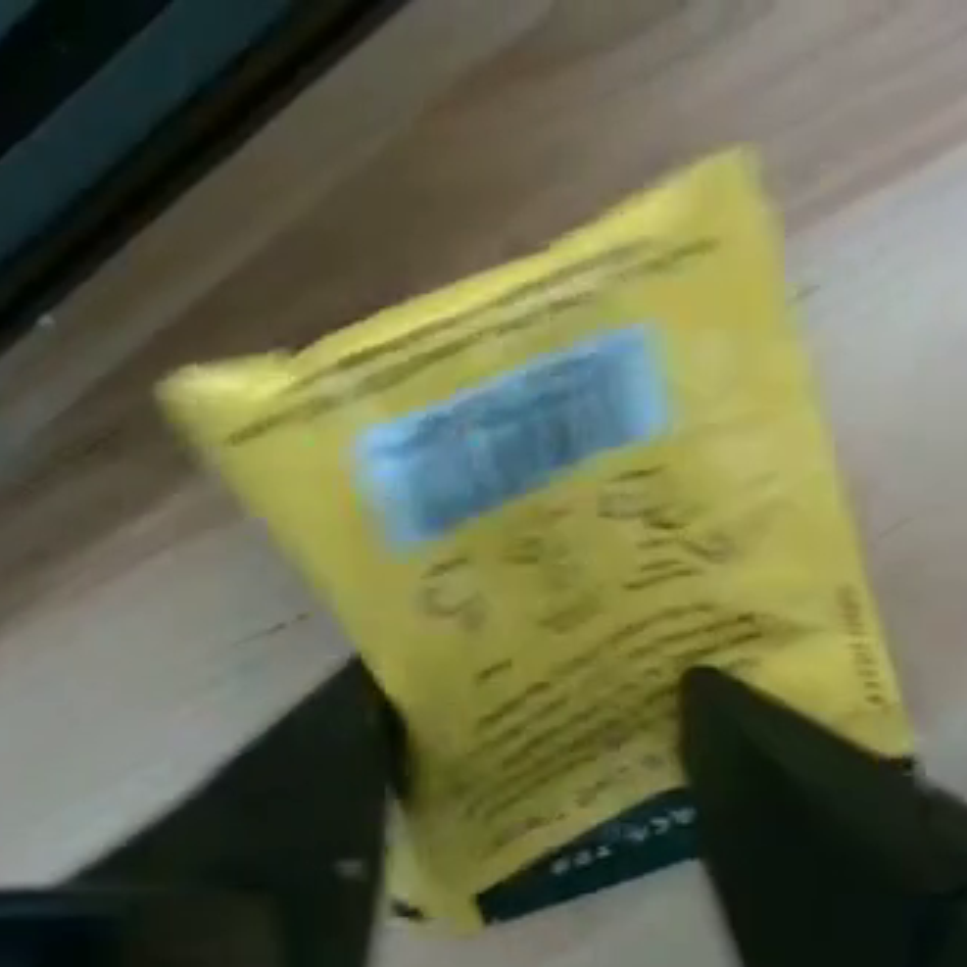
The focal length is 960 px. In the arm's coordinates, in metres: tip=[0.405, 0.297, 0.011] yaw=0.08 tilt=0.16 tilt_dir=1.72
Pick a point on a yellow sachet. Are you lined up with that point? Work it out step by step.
Yellow sachet: at (542, 515)
Spot straight below the gripper: (551, 704)
Offset right in the image ≈ -0.003 m
Offset up in the image ≈ 0.025 m
Image right, in the arm's axes = (cos(yaw), sin(yaw)) = (cos(0.08), sin(0.08)) = (0.997, 0.080)
Image up, in the arm's axes = (-sin(yaw), cos(yaw)) = (-0.080, 0.997)
Move = offset right × image right + offset up × image up = -0.003 × (0.997, 0.080) + 0.025 × (-0.080, 0.997) = (-0.005, 0.025) m
Goal = tip + move = (0.405, 0.297) + (-0.005, 0.025) = (0.400, 0.322) m
Length of the move = √((-0.005)² + 0.025²) = 0.025 m
Lined up (within 0.02 m)? 0.025 ≥ 0.02, so no
